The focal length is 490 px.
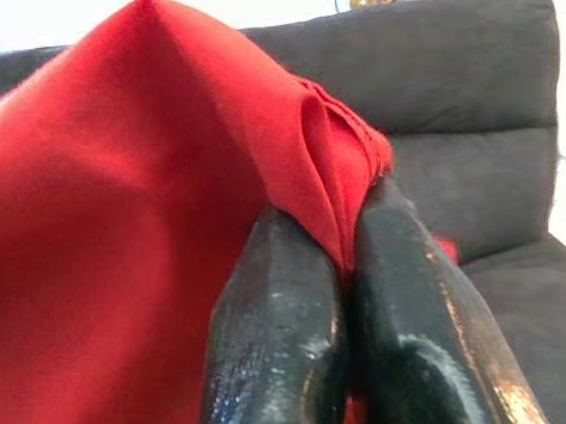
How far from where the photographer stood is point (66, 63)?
2.92 inches

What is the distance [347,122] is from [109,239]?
0.160 feet

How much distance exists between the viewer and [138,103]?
81 mm

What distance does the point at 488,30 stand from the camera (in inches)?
28.81

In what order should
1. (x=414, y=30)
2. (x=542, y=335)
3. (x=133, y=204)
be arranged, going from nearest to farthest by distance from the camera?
(x=133, y=204), (x=542, y=335), (x=414, y=30)

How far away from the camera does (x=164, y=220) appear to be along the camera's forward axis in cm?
9.2

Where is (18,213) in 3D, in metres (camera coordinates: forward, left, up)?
(0.079, 0.045, 0.000)

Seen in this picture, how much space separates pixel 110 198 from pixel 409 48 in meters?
0.741

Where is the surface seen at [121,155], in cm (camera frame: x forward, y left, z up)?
(8.3, 2.8, 1.0)

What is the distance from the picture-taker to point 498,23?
73.2 centimetres

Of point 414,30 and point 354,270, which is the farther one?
point 414,30

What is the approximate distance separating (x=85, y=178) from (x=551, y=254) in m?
0.788

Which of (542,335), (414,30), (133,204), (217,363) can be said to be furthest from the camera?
(414,30)

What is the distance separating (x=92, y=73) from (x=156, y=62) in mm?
10

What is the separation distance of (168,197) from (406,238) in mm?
46

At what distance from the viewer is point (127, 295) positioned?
9.4cm

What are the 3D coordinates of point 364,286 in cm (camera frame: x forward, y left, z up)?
(6.1, -1.0, -0.9)

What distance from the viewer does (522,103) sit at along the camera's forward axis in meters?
0.743

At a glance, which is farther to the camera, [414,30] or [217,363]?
[414,30]

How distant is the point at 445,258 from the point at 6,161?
6.8cm

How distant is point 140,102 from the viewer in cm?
8.1

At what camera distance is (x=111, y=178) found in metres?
0.083
